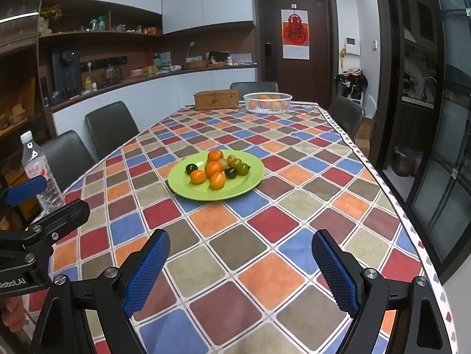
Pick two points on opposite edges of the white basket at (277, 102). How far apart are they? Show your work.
Real span ≈ 22.9 cm
Edge pixels: (244, 103), (290, 103)
Span in pixels = 290 − 244 = 46 px
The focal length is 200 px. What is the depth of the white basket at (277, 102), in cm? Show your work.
Distance = focal length × real span / span in pixels = 200 × 22.9 / 46 = 99.6 cm
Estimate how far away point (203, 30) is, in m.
1.845
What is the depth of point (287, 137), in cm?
67.4
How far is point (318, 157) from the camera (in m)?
0.533
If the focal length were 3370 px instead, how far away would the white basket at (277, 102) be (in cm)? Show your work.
Distance = focal length × real span / span in pixels = 3370 × 22.9 / 46 = 1677.7 cm
